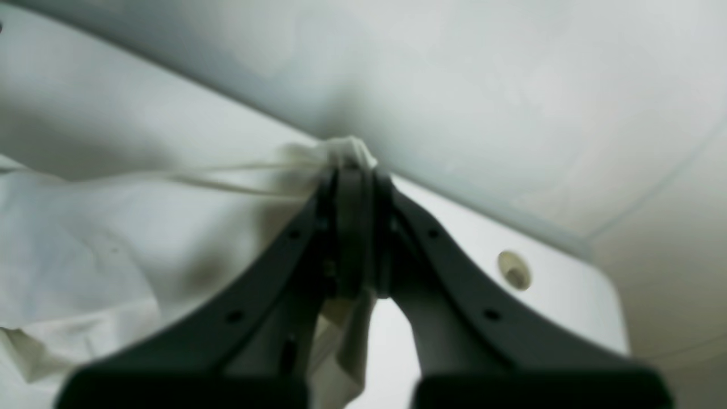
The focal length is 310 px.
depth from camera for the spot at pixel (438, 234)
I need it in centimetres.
approx. 8.4 cm
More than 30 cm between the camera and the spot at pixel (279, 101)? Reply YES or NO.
YES
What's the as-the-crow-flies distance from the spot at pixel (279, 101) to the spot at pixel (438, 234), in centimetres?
approx. 51.9 cm
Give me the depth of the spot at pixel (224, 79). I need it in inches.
approx. 21.1 in
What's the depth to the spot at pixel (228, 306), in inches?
approx. 2.4 in
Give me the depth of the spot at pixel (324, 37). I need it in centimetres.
approx. 45.7 cm
